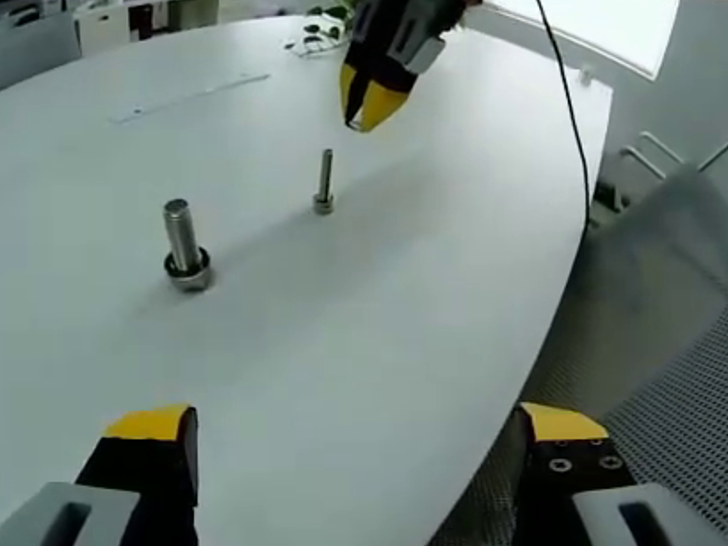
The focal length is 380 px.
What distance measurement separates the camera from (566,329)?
0.295 m

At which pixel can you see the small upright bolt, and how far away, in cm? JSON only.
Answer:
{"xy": [324, 182], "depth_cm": 32.1}

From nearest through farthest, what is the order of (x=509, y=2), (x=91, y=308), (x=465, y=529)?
(x=465, y=529) → (x=91, y=308) → (x=509, y=2)

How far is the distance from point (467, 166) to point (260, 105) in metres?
0.304

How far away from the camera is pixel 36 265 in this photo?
23.1 centimetres

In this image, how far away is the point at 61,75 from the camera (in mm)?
585

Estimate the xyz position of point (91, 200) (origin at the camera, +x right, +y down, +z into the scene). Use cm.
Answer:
(-27.0, -6.9, 29.9)

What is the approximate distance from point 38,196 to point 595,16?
111.08 inches

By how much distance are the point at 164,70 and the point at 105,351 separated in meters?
0.652

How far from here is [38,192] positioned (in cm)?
29.2

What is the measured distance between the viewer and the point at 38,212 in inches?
10.76

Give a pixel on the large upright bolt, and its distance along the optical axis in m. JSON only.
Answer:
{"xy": [182, 242], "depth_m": 0.224}

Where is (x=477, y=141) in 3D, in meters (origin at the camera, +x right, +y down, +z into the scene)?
(0.171, -0.192, 0.517)

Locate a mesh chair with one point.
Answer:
(680, 347)

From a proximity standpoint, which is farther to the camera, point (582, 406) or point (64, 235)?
point (64, 235)

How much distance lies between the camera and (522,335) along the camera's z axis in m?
0.269

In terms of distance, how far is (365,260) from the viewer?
11.86 inches

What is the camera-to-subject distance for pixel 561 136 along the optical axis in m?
0.630

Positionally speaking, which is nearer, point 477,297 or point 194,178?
point 477,297

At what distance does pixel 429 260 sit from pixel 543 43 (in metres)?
2.545
